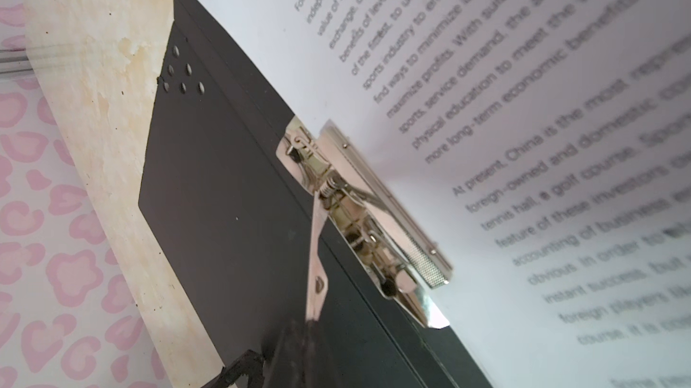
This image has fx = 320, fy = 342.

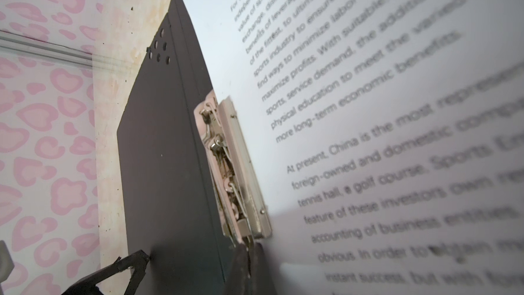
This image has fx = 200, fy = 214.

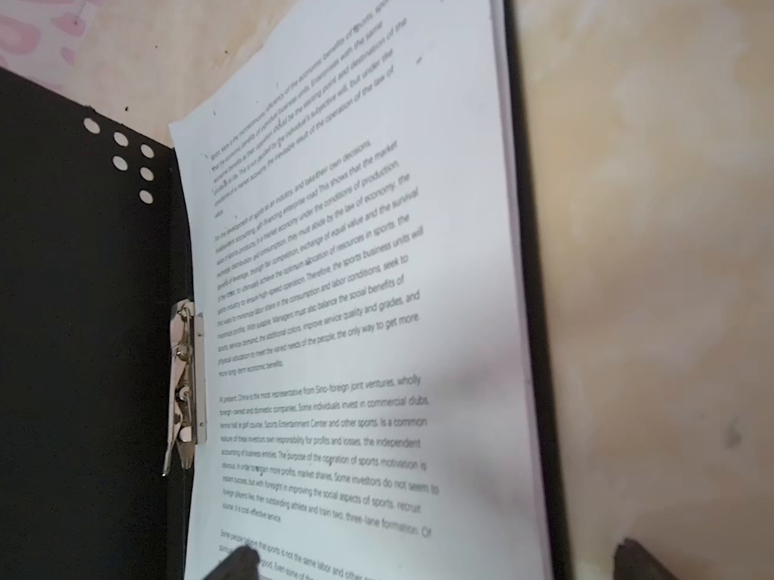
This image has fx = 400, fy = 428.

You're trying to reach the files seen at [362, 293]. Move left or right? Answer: left
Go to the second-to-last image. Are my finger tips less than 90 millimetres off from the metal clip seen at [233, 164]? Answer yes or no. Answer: yes
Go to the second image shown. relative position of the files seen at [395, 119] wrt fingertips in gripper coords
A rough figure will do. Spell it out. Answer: right: forty-two millimetres, up: sixty-eight millimetres, back: ten millimetres
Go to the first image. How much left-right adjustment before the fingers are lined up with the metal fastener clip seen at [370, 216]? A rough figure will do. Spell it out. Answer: right: twenty-nine millimetres
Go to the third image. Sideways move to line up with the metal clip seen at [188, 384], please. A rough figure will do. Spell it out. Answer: left: one hundred thirty-seven millimetres
